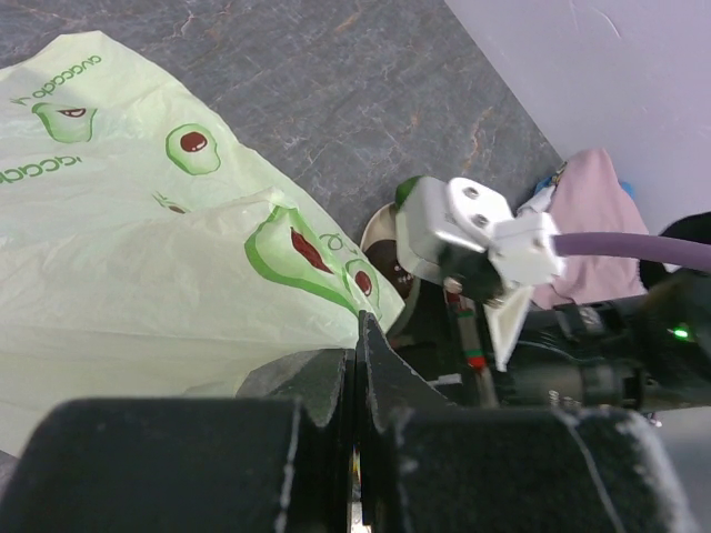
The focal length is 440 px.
Question: I need the actual distance from the spot at [234, 160] to the spot at [226, 281], not the on-screen one. Give it in inches. Roughly is fine. Just the number.
Answer: 10

Question: Depth estimate for the spot at [210, 53], please. Give it in inches. Roughly is fine. Just the number.
Answer: 20

Question: i need the depth for the spot at [374, 176]
Give it in inches. Roughly is fine. Just the number.
Answer: 22

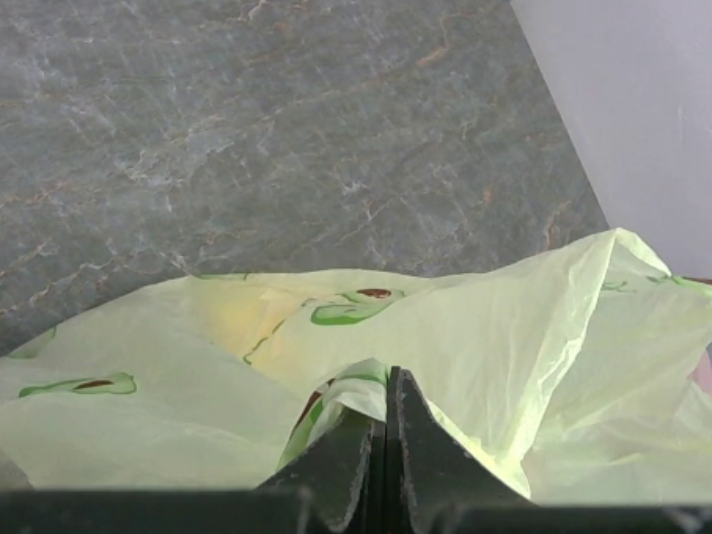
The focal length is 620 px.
Question: I need the actual distance from the spot at [434, 110] to the spot at [118, 149], not the on-screen one. Give it in inches. Roughly is fine. Just the number.
Answer: 15

Question: Depth estimate for the spot at [118, 149], please. Give it in inches. Roughly is fine. Just the number.
Answer: 17

Question: i need the depth for the spot at [99, 88]
Give it in inches. Roughly is fine. Just the number.
Answer: 18

